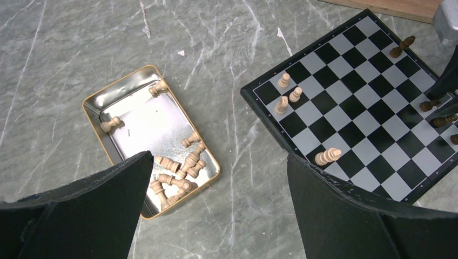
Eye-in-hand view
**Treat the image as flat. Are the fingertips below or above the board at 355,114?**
below

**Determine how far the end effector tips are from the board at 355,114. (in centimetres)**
roughly 29.4 centimetres

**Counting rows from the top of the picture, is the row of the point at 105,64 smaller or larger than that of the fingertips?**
smaller

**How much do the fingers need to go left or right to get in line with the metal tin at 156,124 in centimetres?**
10.7 centimetres left

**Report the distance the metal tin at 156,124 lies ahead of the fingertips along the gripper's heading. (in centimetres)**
roughly 15.6 centimetres

